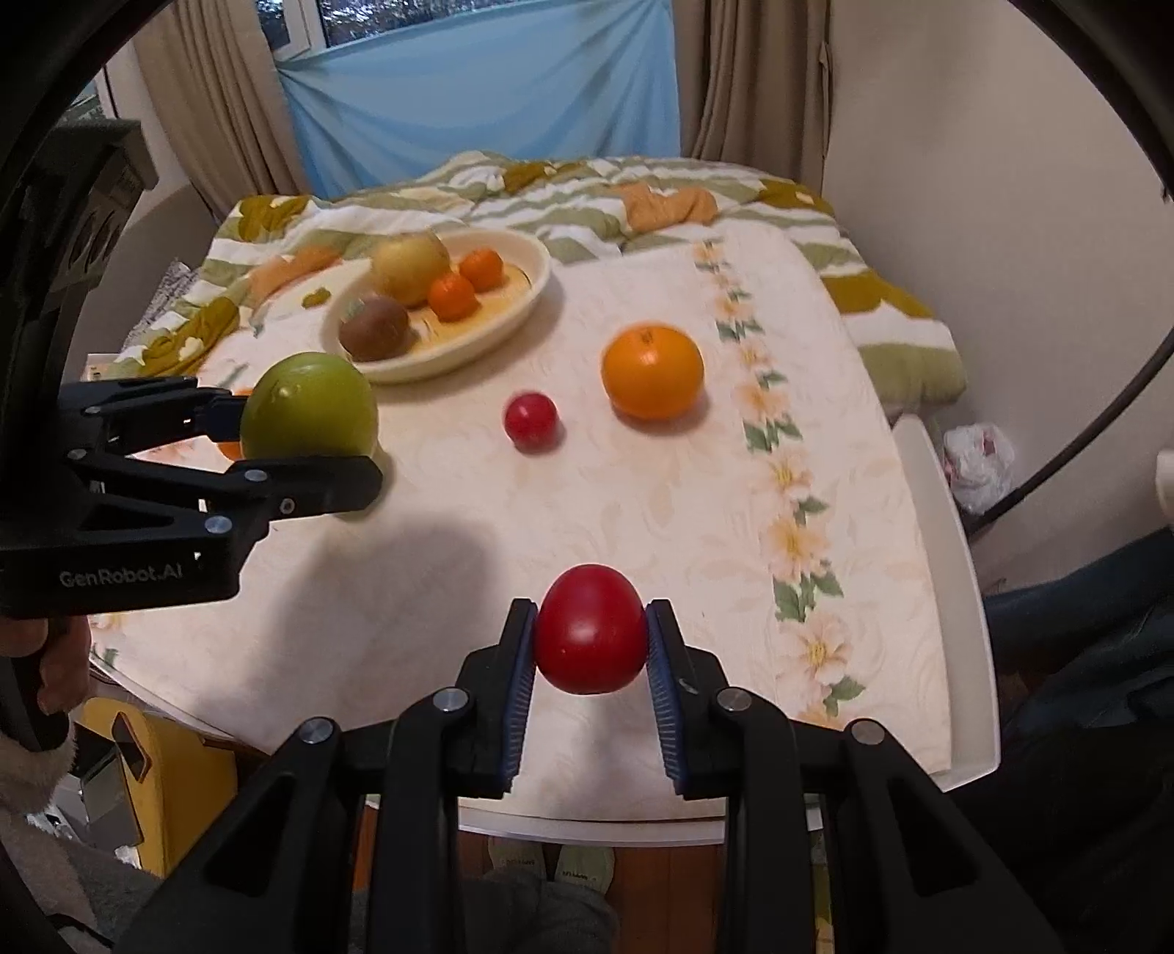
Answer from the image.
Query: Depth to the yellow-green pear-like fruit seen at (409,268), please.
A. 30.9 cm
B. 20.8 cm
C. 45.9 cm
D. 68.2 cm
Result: A
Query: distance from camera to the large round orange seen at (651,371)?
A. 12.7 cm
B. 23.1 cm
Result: B
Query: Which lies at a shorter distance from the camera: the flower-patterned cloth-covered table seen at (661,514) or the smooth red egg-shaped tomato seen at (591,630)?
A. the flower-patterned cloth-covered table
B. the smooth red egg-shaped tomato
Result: B
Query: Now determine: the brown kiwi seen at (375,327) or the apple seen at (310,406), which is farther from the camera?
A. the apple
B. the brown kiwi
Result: B
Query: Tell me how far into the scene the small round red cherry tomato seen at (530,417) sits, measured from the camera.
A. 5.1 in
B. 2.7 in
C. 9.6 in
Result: C
